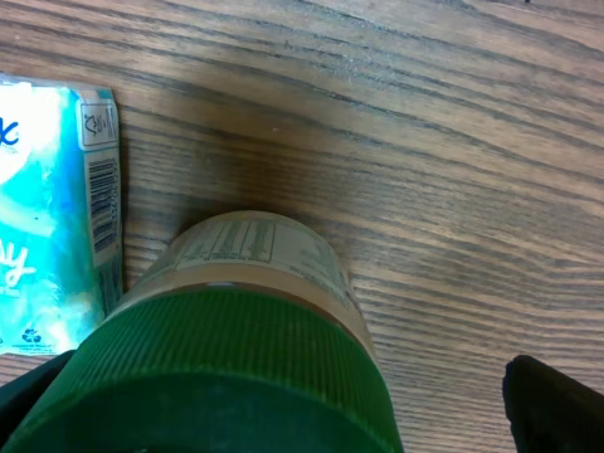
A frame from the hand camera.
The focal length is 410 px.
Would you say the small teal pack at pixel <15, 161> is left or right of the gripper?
Left
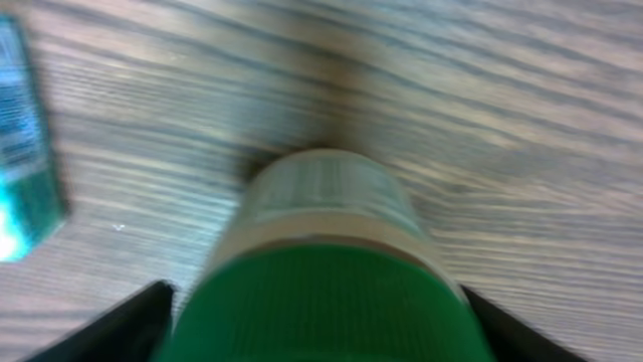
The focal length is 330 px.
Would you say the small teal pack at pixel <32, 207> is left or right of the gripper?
Left
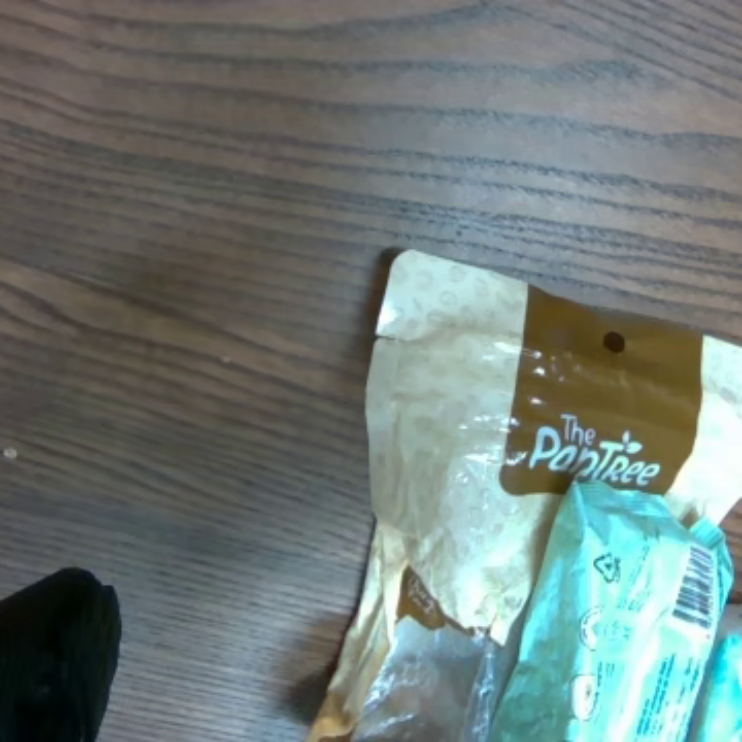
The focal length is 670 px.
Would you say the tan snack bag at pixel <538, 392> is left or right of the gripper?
Right
